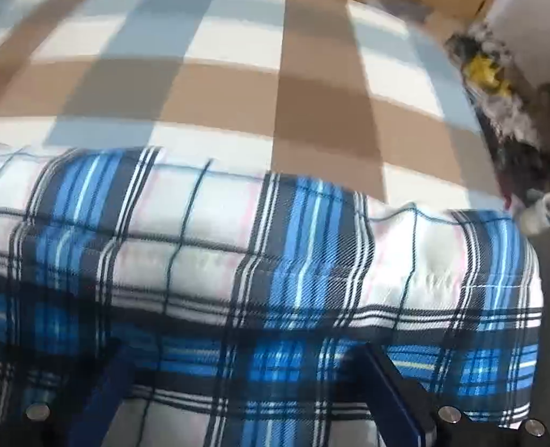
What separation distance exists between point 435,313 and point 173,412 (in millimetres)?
111

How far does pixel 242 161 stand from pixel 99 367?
139 mm

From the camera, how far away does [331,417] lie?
0.109 metres

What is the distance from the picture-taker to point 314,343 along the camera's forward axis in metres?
0.117

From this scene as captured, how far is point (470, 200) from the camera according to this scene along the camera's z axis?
8.19 inches

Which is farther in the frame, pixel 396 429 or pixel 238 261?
pixel 238 261

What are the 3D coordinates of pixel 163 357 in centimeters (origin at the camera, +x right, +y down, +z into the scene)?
(-4.0, 4.8, 10.8)

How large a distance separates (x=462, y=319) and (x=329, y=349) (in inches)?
2.54

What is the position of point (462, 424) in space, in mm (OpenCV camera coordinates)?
(49, 48, 62)

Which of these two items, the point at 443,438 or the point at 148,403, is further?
the point at 148,403

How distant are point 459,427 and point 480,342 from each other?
83 mm

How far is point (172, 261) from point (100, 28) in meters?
0.267

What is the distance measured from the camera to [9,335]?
0.098 metres

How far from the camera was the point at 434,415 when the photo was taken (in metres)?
0.068

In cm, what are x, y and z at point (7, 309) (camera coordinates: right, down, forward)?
(-10.7, 3.2, 9.9)

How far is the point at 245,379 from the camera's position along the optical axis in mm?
111

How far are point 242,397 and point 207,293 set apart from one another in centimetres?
4.0

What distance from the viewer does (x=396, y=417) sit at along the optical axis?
75 mm

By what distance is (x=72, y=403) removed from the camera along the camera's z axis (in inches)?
2.39

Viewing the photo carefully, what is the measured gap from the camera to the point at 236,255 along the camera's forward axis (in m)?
0.113

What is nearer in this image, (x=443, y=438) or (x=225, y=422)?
(x=443, y=438)
